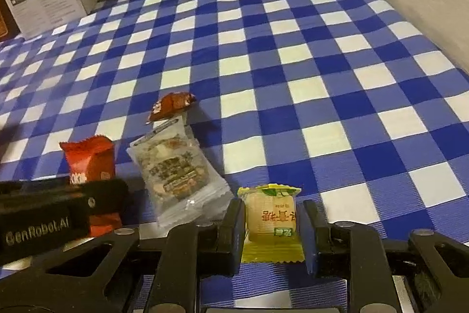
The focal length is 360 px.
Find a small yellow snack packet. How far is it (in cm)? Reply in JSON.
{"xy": [271, 226], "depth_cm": 13.3}
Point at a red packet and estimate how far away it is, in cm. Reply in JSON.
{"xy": [92, 157], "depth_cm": 20.1}
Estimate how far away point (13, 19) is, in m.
0.518
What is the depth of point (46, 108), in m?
0.319
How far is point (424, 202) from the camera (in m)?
0.189
